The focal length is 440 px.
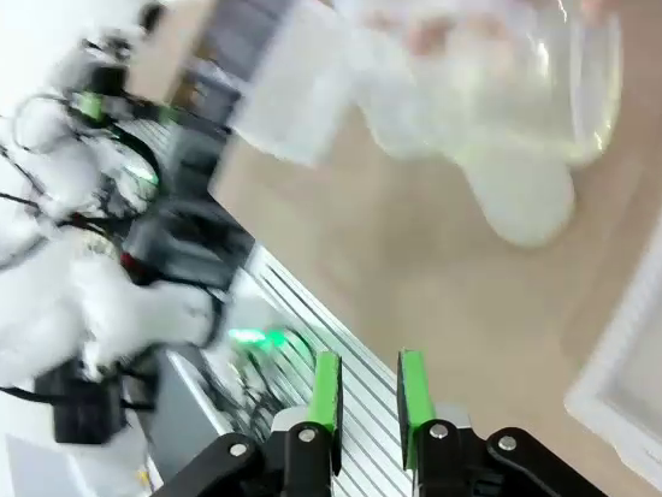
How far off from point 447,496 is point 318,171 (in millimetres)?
659

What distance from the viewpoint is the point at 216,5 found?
1.403m

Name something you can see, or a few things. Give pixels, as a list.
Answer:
- blurred beaker (496,80)

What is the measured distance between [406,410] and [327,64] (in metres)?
0.644

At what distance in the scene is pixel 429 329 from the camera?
50.3 centimetres

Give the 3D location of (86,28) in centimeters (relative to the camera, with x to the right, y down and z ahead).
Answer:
(-203.3, -182.1, 289.3)

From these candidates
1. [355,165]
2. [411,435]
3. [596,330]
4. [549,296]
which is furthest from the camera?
[355,165]

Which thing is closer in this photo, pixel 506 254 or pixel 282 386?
pixel 506 254

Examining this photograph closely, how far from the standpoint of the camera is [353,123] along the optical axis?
26.65 inches

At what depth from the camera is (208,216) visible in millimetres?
2221

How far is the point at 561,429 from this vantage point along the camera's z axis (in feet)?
1.192

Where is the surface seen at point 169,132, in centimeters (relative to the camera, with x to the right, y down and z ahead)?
(-70.5, -50.4, 177.5)

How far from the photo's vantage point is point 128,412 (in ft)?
8.296

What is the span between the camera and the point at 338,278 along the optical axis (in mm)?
626

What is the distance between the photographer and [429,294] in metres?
0.515

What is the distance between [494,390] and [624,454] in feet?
0.579

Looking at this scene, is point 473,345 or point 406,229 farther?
point 406,229

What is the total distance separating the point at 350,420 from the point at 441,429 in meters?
0.681
